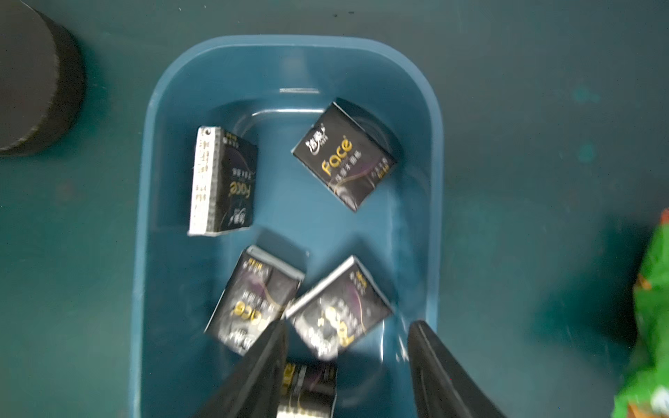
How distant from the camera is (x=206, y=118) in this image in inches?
6.51

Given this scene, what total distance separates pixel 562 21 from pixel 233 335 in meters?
0.35

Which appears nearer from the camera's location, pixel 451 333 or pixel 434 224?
pixel 434 224

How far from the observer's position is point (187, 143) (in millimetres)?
155

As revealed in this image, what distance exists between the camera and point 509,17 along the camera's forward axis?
198 millimetres

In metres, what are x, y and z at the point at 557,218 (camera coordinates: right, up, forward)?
(0.179, -0.010, 0.190)

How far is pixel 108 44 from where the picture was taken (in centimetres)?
21.0

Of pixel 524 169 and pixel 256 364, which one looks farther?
pixel 524 169

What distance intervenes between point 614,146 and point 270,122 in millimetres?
284

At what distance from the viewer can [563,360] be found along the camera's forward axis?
187 mm

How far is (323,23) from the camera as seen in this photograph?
0.671 ft

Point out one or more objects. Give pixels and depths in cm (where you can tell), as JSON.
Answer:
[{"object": "green snack bag", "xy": [651, 307]}, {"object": "storage box", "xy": [434, 172], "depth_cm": 12.7}]

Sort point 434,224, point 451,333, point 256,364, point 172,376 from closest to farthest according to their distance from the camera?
point 256,364 → point 434,224 → point 172,376 → point 451,333

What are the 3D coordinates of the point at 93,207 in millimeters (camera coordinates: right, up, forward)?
(-218, -1, 208)

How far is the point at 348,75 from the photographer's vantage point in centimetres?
15.8

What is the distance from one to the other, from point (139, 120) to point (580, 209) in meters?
0.38

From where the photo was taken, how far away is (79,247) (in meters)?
0.21
